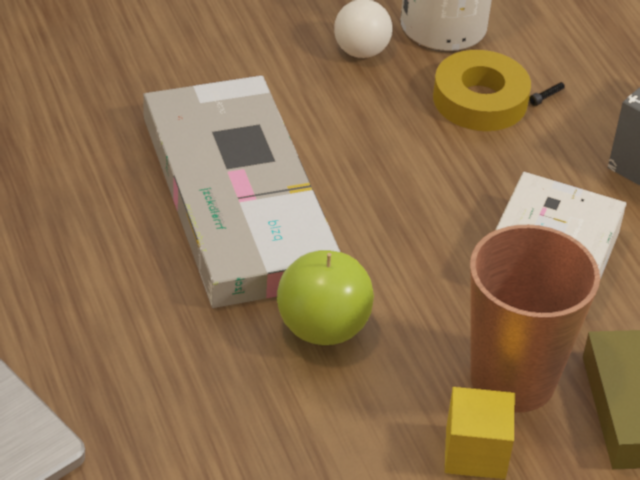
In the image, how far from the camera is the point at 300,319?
1125mm

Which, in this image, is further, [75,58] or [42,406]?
[75,58]

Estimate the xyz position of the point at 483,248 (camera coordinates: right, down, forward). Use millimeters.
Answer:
(97, 5, 1090)

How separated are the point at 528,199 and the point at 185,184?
0.229m

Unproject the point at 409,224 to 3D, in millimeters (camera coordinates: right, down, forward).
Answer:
(61, -10, 1239)

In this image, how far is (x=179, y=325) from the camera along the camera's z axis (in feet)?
3.808

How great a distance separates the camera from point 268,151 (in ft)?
4.092

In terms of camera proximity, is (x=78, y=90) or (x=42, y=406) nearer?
(x=42, y=406)

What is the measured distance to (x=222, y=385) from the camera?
1127 millimetres

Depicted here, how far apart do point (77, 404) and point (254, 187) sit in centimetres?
20.3

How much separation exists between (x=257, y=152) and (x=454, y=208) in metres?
0.140

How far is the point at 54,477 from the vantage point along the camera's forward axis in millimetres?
1062

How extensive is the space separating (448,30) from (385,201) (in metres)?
0.172

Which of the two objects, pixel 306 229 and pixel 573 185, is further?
pixel 573 185

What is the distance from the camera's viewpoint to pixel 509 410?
3.537 feet

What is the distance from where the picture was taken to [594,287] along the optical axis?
106.8cm

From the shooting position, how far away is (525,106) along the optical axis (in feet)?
4.331

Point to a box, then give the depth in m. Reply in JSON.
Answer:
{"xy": [236, 185], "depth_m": 1.221}

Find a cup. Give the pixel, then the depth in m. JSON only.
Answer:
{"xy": [529, 285], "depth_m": 1.127}
